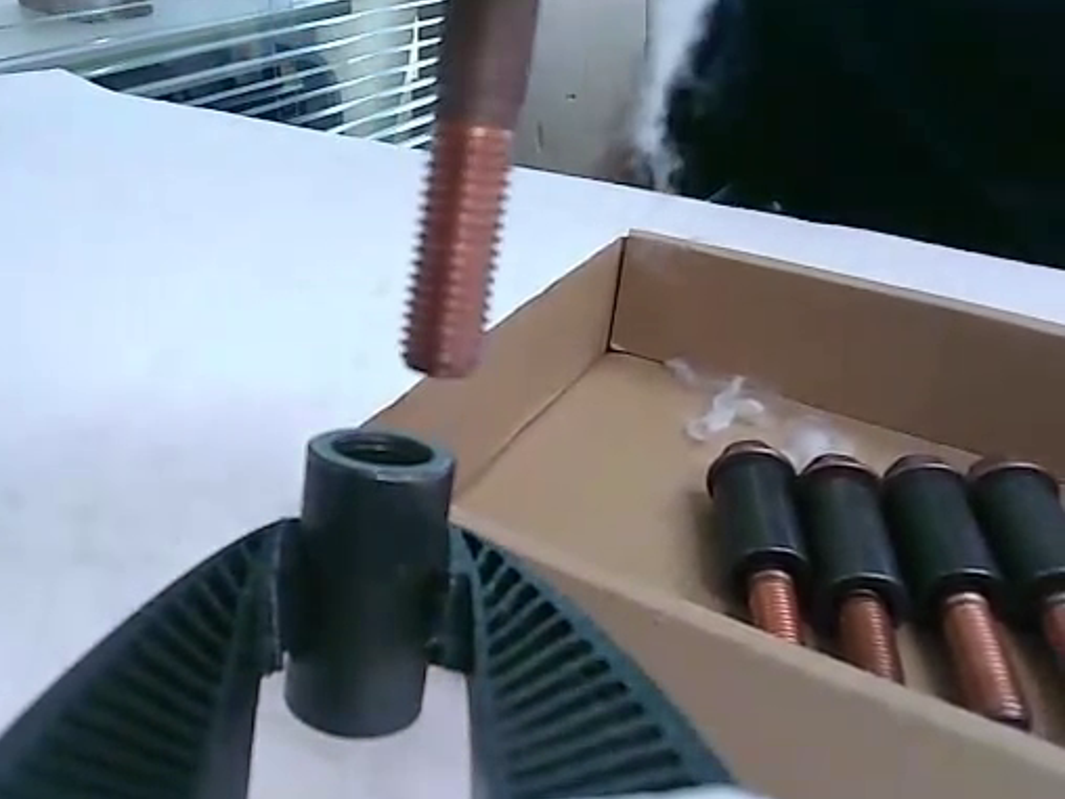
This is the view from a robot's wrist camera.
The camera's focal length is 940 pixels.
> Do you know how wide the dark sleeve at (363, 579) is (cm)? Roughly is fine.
2 cm
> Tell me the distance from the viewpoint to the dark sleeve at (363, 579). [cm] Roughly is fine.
12 cm
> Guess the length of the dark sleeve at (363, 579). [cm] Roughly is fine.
4 cm
